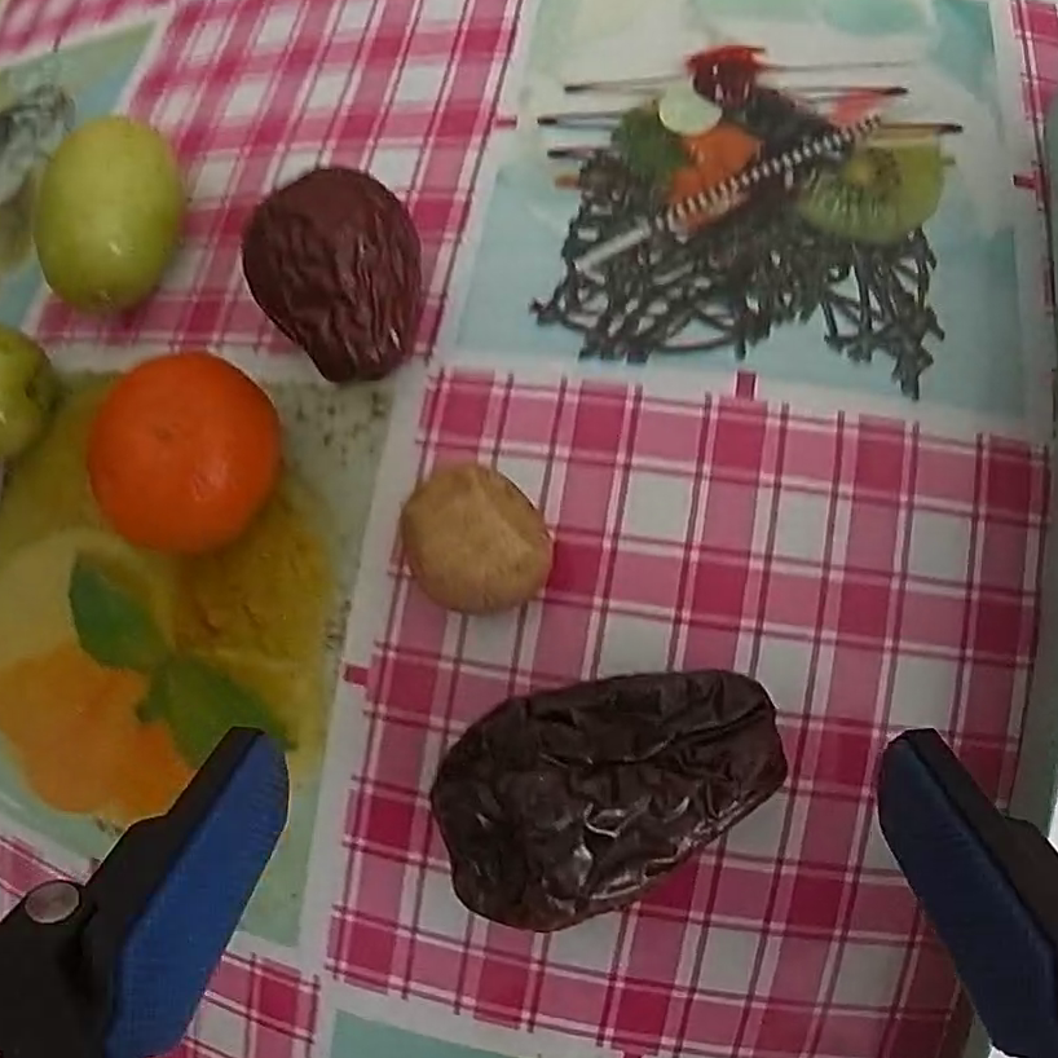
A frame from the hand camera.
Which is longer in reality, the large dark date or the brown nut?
the large dark date
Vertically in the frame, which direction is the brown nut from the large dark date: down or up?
up
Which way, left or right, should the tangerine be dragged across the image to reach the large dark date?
right
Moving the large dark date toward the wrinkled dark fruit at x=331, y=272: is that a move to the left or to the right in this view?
left
